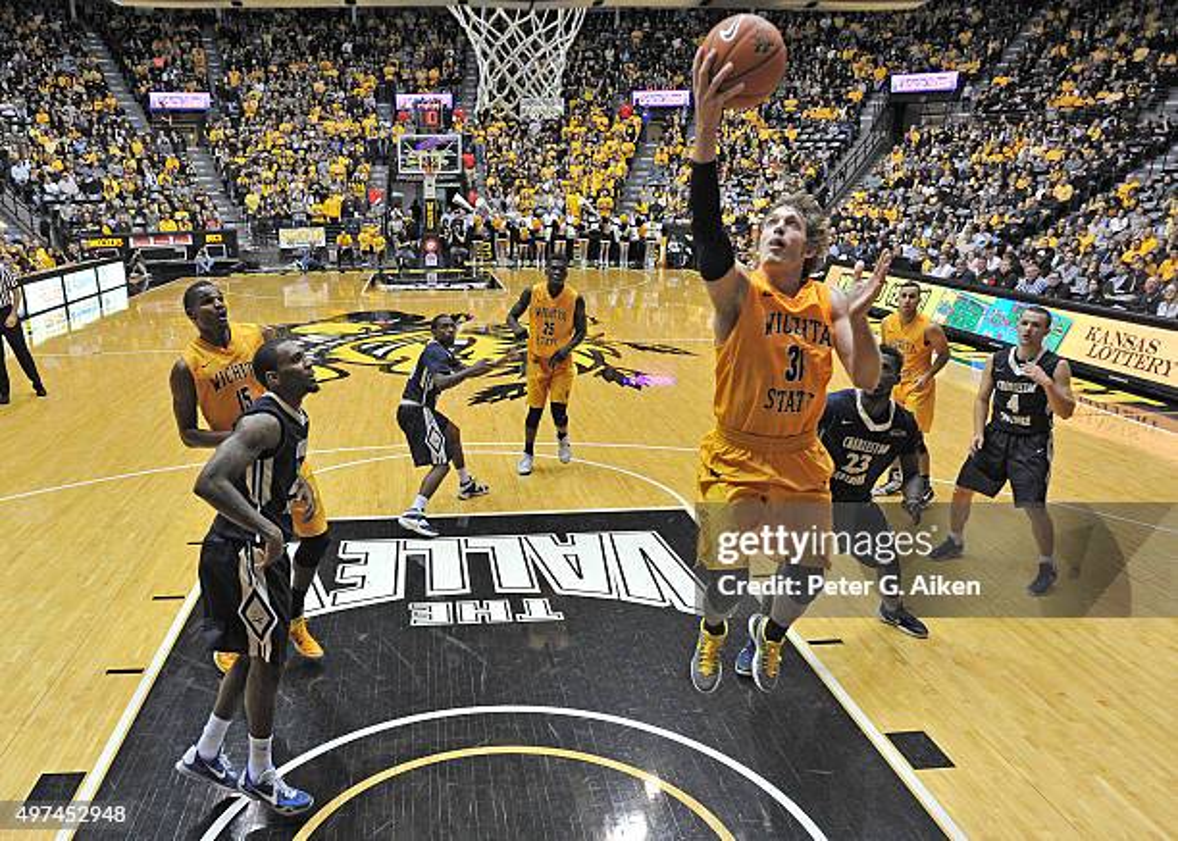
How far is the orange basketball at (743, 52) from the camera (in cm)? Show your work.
Opposite edges: (727, 17), (762, 102)
Actual span ~ 30.4 cm
Span in pixels = sqrt((762 - 727)**2 + (102 - 17)**2) = 92 px
Focal length ~ 860 px
Depth = focal length * actual span / span in pixels = 860 * 30.4 / 92 = 284.2 cm
